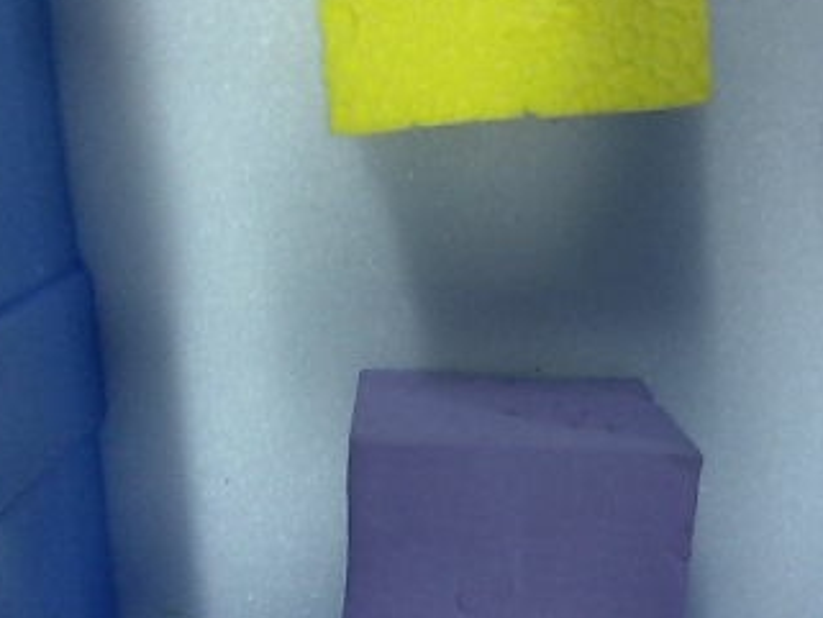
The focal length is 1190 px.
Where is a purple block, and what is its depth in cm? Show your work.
Position in the image: (519, 506)
Edge pixels: (349, 569), (682, 593)
Span in the image = √((682 − 349)² + (593 − 569)²) = 334 px
Real span ≈ 5.4 cm
Depth = focal length × real span ÷ span in the image = 1190 × 5.4 ÷ 334 = 19.2 cm
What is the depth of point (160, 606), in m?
0.256
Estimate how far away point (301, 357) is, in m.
0.246
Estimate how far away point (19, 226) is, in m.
0.213
